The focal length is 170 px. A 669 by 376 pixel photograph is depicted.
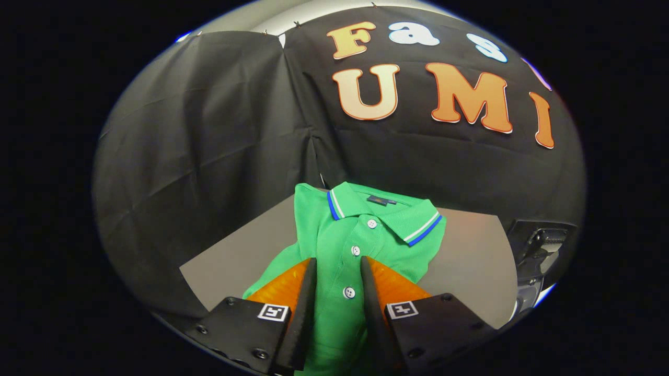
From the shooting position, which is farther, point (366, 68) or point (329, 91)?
point (329, 91)

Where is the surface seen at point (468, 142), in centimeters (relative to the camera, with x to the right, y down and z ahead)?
(55.1, -23.6, 53.1)

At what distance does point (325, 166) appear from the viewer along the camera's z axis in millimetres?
969

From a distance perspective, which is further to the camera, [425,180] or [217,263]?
[425,180]

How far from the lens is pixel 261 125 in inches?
25.43

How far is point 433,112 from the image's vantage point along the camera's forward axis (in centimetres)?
55.5

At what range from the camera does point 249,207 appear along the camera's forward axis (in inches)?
27.13

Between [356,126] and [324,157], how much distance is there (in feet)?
0.93

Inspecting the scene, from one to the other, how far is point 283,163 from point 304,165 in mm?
141

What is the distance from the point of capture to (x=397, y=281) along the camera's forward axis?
0.305 ft

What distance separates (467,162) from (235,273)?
2.868 ft

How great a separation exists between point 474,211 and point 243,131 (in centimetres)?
117.5

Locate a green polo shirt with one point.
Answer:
[365, 235]

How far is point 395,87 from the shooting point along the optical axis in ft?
1.89

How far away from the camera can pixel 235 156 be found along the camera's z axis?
589 millimetres

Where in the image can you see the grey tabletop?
(470, 260)

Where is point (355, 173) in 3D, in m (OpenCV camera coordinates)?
(0.091, -0.114, 0.937)

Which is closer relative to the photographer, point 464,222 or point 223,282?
point 223,282

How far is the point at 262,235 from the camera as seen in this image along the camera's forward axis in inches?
11.14
